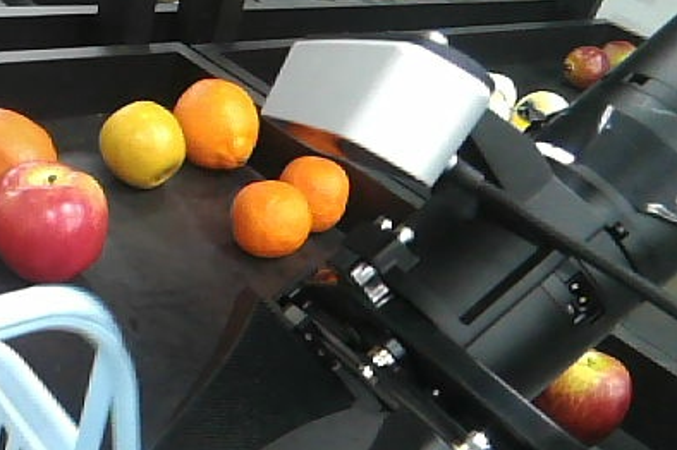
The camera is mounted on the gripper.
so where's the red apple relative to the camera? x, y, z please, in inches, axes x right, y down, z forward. [-5.0, -3.7, 24.7]
